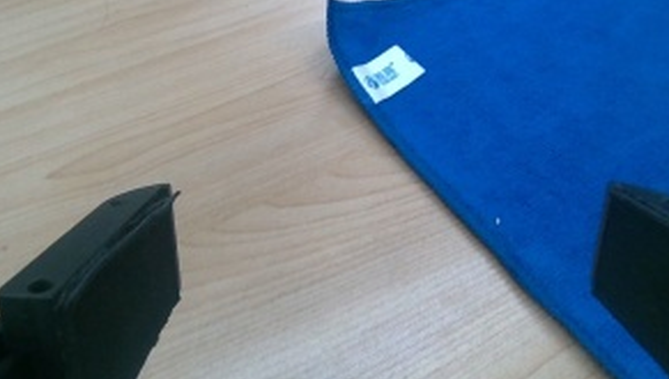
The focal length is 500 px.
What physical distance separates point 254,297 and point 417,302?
5.7 cm

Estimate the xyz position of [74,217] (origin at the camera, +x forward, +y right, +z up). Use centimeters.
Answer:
(19.1, -10.0, -1.1)

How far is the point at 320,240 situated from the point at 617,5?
8.84 inches

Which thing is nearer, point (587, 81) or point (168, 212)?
point (168, 212)

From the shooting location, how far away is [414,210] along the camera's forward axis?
199 millimetres

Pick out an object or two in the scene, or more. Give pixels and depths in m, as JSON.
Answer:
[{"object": "cloth", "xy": [624, 76], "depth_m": 0.244}]

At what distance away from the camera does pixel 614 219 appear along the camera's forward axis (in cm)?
8.9

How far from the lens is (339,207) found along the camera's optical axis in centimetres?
19.8

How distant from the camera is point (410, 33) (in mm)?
253

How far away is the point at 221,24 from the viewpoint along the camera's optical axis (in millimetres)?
257

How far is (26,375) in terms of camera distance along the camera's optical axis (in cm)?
6.4

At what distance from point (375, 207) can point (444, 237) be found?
29 millimetres

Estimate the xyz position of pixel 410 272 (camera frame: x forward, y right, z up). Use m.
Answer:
(0.183, 0.028, -0.030)

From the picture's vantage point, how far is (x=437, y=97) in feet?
0.756

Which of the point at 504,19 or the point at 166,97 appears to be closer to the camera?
the point at 166,97

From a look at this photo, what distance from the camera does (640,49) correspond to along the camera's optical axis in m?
0.257

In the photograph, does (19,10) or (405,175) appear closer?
(405,175)

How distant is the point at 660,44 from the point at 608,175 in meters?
0.104
